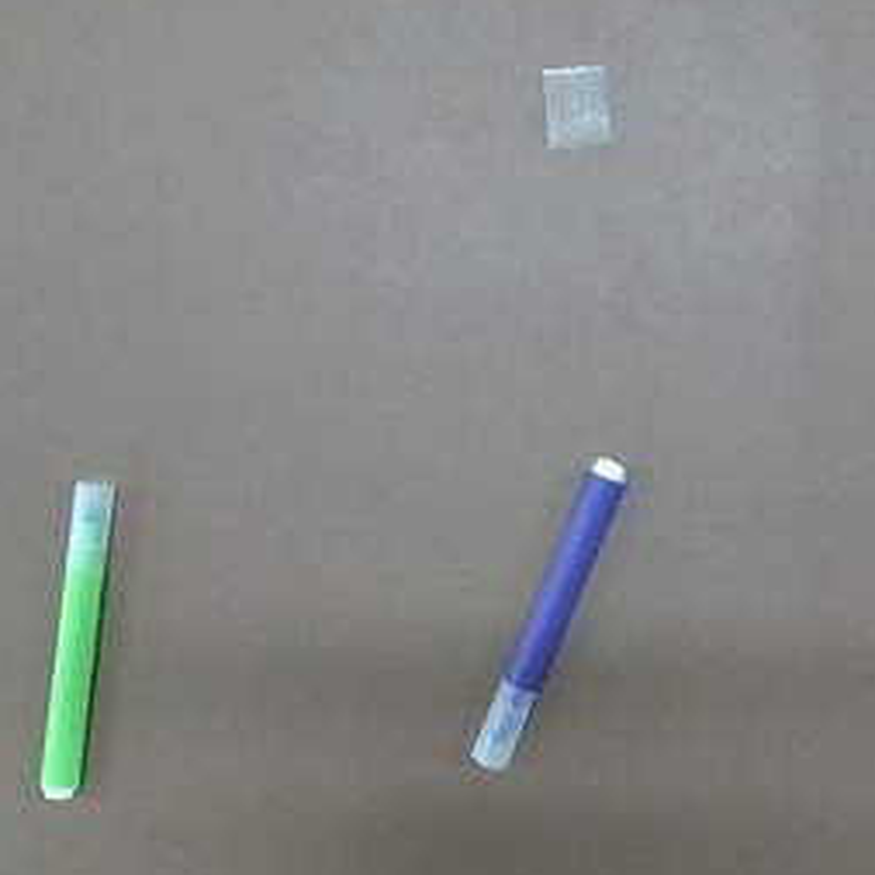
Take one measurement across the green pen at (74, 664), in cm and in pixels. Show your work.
True span ≈ 13.2 cm
Opposite edges: (59, 798), (96, 482)
Span in the image = √((96 − 59)² + (798 − 482)²) = 318 px
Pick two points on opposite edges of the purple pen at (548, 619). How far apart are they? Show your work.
True span ≈ 13.3 cm
Opposite edges: (489, 765), (613, 460)
Span in the image = √((613 − 489)² + (765 − 460)²) = 329 px
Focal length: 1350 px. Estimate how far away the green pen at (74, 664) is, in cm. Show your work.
Depth = focal length × true span ÷ span in the image = 1350 × 13.2 ÷ 318 = 56.0 cm
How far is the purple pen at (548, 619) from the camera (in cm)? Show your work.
Depth = focal length × true span ÷ span in the image = 1350 × 13.3 ÷ 329 = 54.6 cm
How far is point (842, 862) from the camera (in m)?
0.54
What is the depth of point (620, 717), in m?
0.54
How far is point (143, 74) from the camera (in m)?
0.52
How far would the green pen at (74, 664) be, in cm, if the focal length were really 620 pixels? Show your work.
Depth = focal length × true span ÷ span in the image = 620 × 13.2 ÷ 318 = 25.7 cm
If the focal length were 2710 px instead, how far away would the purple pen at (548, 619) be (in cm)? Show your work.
Depth = focal length × true span ÷ span in the image = 2710 × 13.3 ÷ 329 = 109.6 cm
